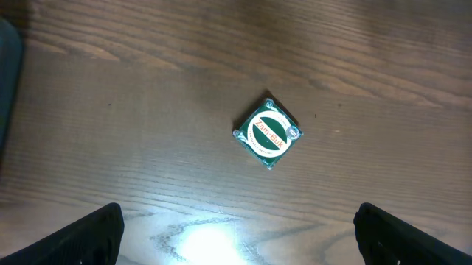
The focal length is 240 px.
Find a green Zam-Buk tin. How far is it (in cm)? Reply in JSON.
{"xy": [269, 132], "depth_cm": 29.1}
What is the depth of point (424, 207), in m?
0.344
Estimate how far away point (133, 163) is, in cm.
29.4
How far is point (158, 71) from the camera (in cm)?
29.7
